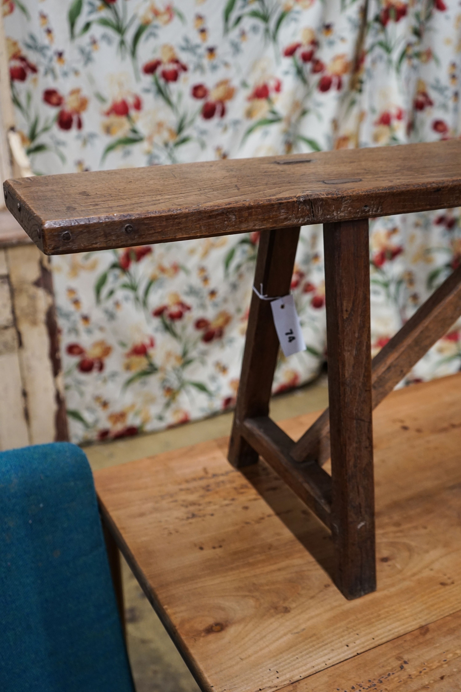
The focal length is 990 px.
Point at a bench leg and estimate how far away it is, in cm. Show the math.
Pixel: (351, 405)
Edges: (345, 222), (356, 596)
Size in pixels = sqrt((356 - 345)^2 + (596 - 222)^2) = 374 px
True size ≈ 41.0 cm
Depth = focal length * true size / size in pixels = 990 * 41.0 / 374 = 108.5 cm
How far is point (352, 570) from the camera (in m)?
1.134
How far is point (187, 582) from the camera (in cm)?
116.6
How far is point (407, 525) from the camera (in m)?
1.261
